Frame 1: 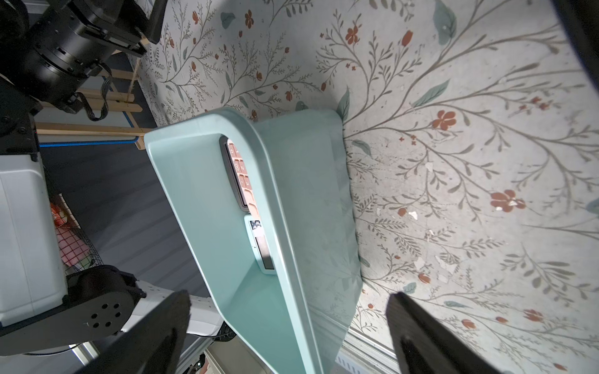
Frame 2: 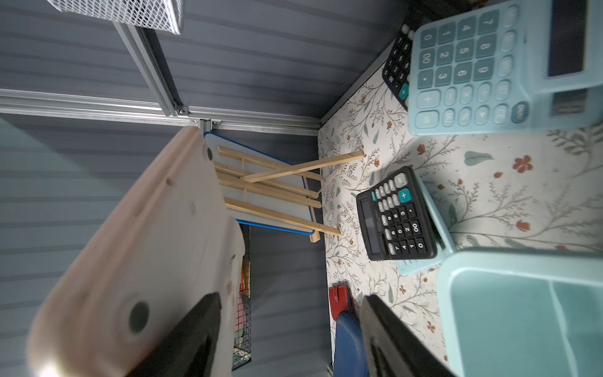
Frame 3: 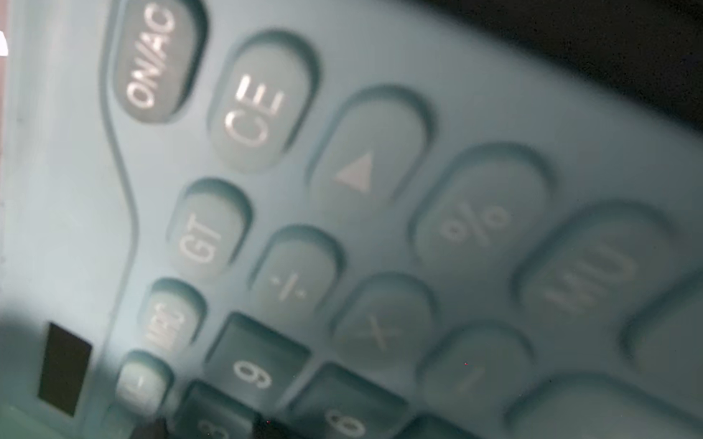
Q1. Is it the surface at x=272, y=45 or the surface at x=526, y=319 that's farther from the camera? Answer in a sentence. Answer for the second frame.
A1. From the camera's viewpoint, the farther of the surface at x=272, y=45 and the surface at x=526, y=319 is the surface at x=272, y=45.

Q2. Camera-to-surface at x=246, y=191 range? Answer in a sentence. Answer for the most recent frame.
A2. Seen from the camera, the surface at x=246, y=191 lies at a depth of 6.7 centimetres.

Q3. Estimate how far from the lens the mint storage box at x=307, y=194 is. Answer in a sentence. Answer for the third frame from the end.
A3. The image puts the mint storage box at x=307, y=194 at a depth of 16.8 centimetres.

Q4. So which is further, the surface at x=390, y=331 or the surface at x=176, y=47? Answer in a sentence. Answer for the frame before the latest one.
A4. Ranking the surface at x=390, y=331 and the surface at x=176, y=47 by depth, the farther comes out as the surface at x=176, y=47.

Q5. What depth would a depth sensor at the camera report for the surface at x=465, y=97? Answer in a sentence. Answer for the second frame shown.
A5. The surface at x=465, y=97 lies at roughly 22.5 centimetres from the camera.

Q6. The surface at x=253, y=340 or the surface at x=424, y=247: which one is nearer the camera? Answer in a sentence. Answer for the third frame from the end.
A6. When the surface at x=253, y=340 and the surface at x=424, y=247 are compared by distance to the camera, the closer is the surface at x=424, y=247.

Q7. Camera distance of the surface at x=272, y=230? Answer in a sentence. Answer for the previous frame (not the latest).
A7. Relative to the camera, the surface at x=272, y=230 sits at a depth of 66.6 centimetres.

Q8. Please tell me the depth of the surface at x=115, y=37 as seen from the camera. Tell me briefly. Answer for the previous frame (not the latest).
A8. The surface at x=115, y=37 is at a depth of 38.0 centimetres.

